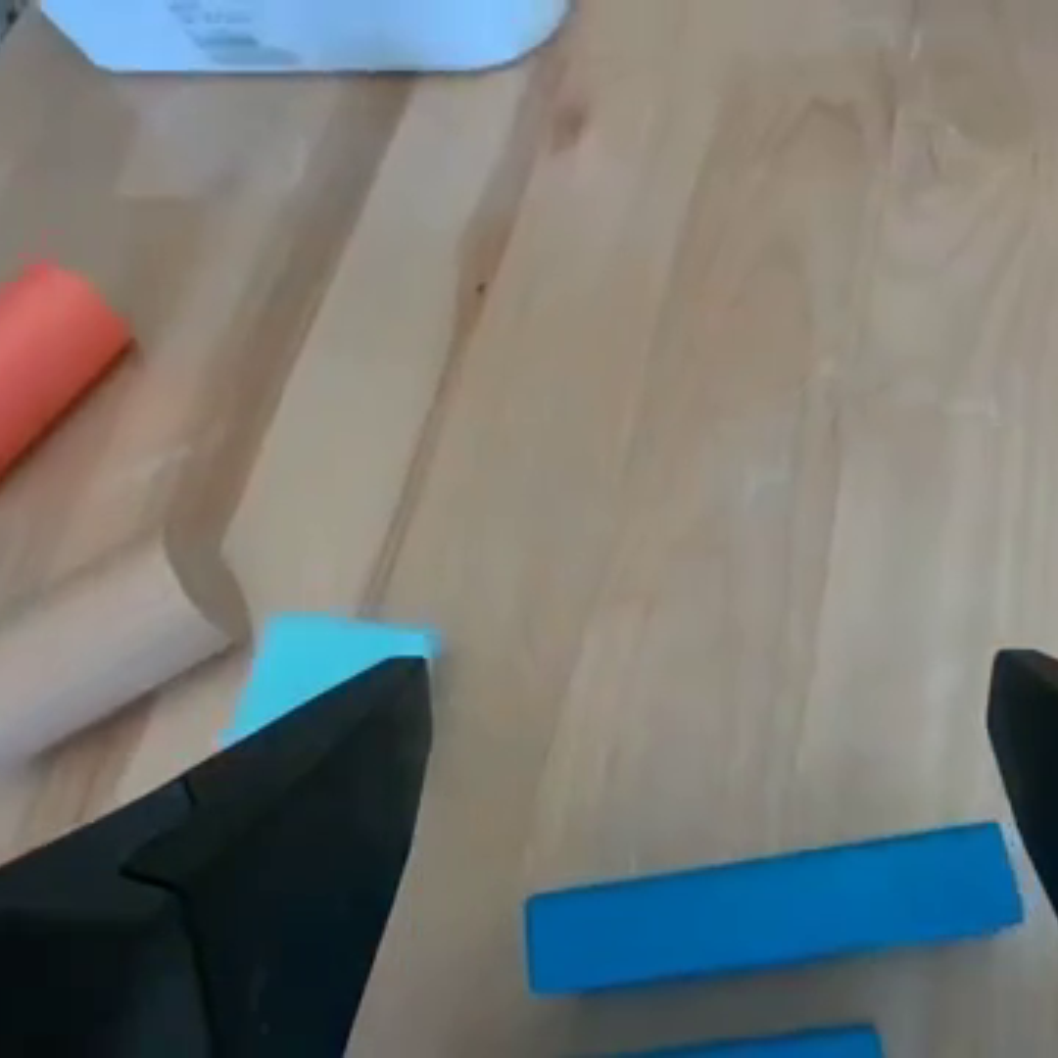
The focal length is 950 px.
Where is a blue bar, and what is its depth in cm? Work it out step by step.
Position in the image: (774, 909)
Endpoints: (526, 951), (1014, 874)
Span in pixels = √((1014 − 526)² + (951 − 874)²) = 494 px
Real span ≈ 7.6 cm
Depth = focal length × real span ÷ span in pixels = 950 × 7.6 ÷ 494 = 14.6 cm
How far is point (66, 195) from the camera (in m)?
0.299
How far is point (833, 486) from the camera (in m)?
0.197
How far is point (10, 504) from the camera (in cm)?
24.6
